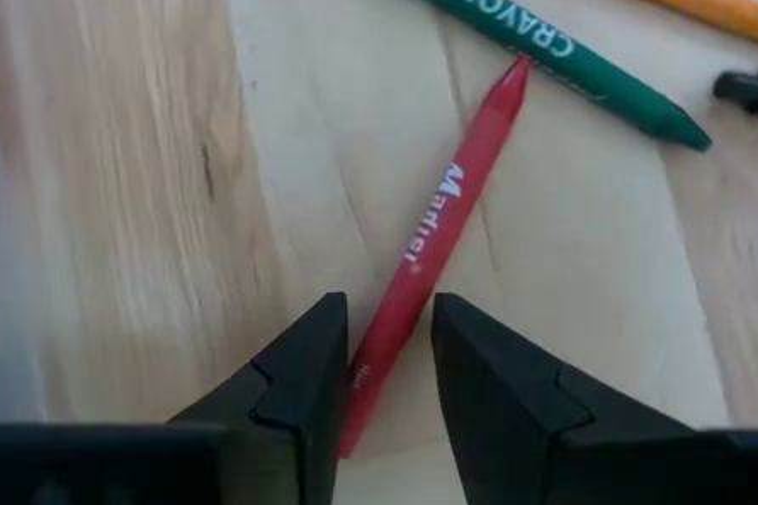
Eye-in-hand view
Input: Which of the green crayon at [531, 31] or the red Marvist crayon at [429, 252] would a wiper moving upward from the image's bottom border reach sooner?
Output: The red Marvist crayon.
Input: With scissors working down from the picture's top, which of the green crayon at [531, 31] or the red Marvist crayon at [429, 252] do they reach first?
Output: The green crayon.
